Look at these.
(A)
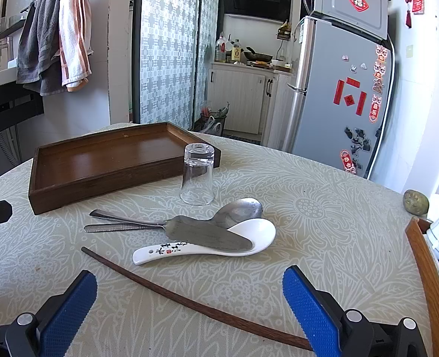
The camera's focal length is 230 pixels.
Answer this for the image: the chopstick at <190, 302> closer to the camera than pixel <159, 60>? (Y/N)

Y

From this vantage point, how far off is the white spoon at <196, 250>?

18.9 centimetres

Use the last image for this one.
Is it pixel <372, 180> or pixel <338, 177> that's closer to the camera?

pixel <338, 177>

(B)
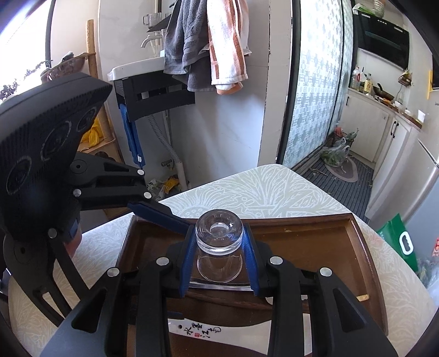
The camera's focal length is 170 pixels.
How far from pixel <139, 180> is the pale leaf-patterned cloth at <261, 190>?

17.0 centimetres

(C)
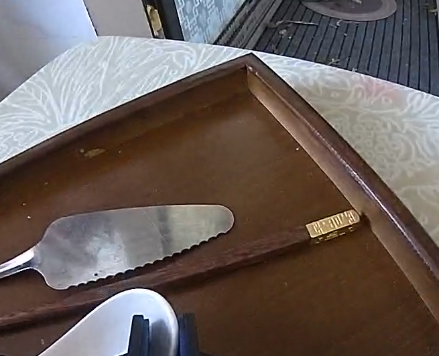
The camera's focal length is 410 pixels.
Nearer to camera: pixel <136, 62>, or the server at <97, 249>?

the server at <97, 249>

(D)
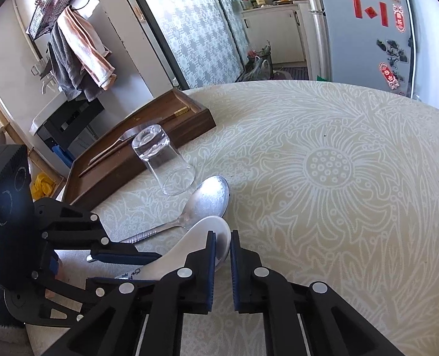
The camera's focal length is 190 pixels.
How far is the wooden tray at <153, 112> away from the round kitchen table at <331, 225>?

34.3 centimetres

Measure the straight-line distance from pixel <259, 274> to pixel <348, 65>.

77.1 centimetres

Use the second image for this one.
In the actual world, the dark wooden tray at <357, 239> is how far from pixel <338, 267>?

4.5 centimetres

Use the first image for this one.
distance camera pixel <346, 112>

77.1 centimetres

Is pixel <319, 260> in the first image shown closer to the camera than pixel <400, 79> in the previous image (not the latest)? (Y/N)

Y

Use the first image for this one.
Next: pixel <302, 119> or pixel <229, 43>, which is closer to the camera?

pixel <302, 119>

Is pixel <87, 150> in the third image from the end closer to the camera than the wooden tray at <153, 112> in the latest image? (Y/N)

N

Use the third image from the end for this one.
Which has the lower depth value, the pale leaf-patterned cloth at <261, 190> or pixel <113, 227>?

pixel <113, 227>

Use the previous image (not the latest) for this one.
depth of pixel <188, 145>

19.9 centimetres

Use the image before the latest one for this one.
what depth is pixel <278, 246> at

15.5 centimetres

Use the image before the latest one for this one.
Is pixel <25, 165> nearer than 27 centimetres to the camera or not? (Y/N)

Y

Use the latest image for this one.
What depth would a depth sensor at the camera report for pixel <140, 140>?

15.7 centimetres

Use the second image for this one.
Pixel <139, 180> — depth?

14.5 centimetres

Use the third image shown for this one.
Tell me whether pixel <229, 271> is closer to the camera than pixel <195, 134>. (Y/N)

Y

